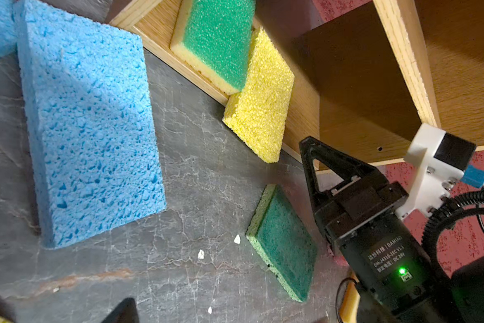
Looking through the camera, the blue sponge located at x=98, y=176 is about 6.5in away.
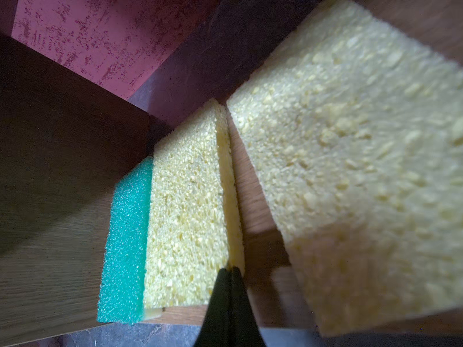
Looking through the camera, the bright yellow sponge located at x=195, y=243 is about 4.4in away.
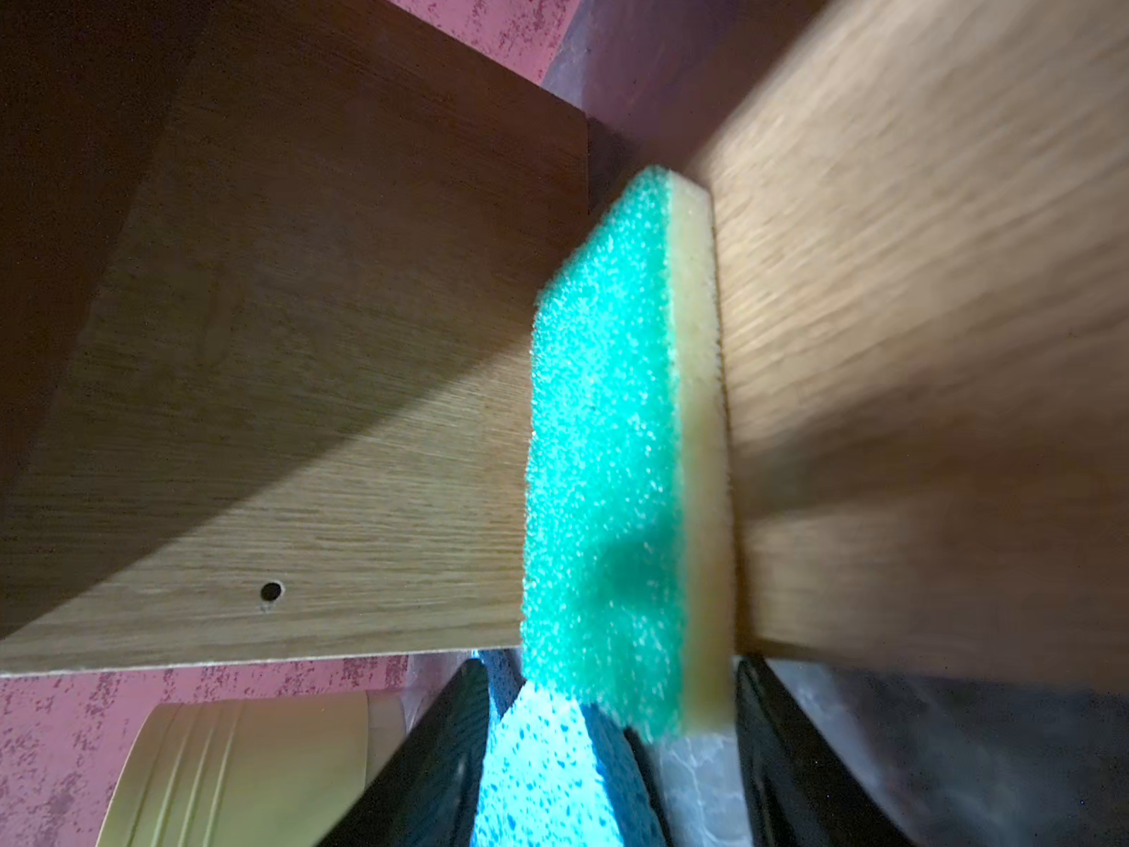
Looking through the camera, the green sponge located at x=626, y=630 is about 4.0in away.
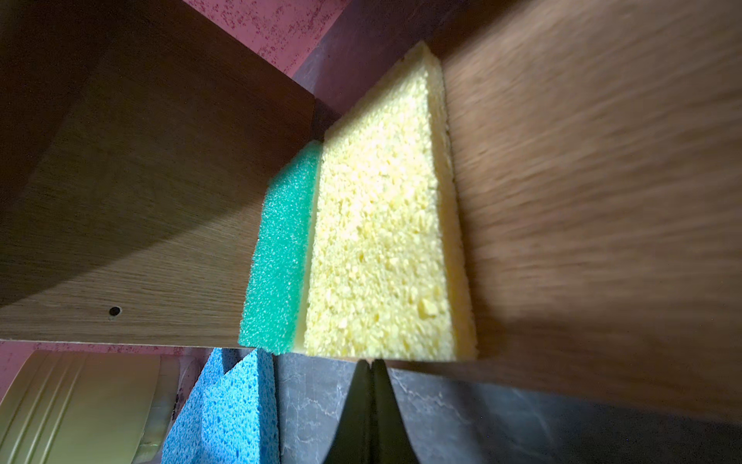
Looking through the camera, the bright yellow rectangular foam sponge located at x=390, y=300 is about 3.5in away.
